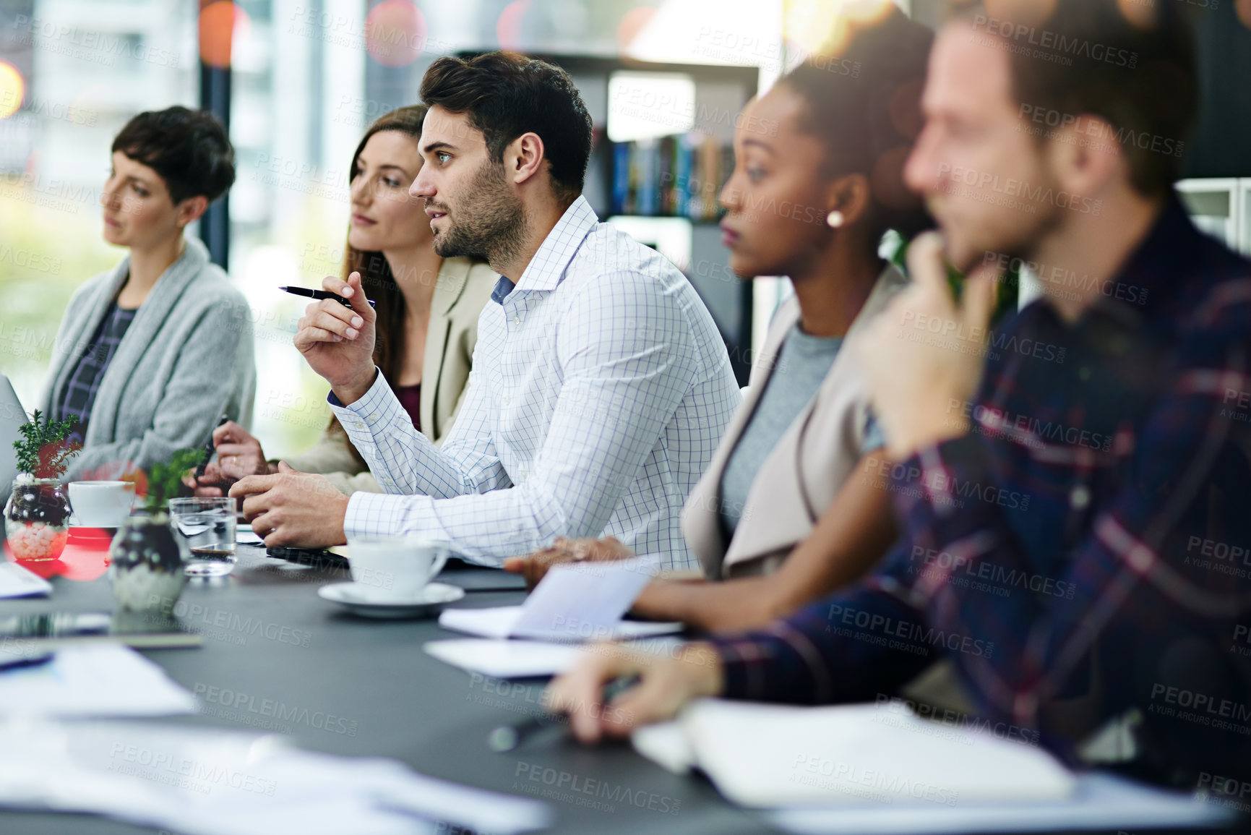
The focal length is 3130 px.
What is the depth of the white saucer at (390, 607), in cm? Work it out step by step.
Edge pixels: (318, 594), (463, 596)
Actual size ≈ 16.4 cm
Size in pixels = √((463 - 318)² + (596 - 594)²) = 145 px
Depth = focal length · actual size / size in pixels = 3130 · 16.4 / 145 = 354.0 cm
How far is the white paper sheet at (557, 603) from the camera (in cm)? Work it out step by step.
Edge pixels: (439, 619), (677, 630)
Actual size ≈ 25.8 cm
Size in pixels = √((677 - 439)² + (630 - 619)²) = 238 px
Depth = focal length · actual size / size in pixels = 3130 · 25.8 / 238 = 339.3 cm
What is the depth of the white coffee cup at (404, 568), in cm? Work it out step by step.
Edge pixels: (348, 556), (446, 561)
Actual size ≈ 11.1 cm
Size in pixels = √((446 - 348)² + (561 - 556)²) = 98 px
Depth = focal length · actual size / size in pixels = 3130 · 11.1 / 98 = 354.5 cm
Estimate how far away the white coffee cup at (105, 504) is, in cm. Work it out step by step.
Edge pixels: (68, 497), (134, 497)
Actual size ≈ 8.4 cm
Size in pixels = 134 - 68 = 66 px
Depth = focal length · actual size / size in pixels = 3130 · 8.4 / 66 = 398.4 cm
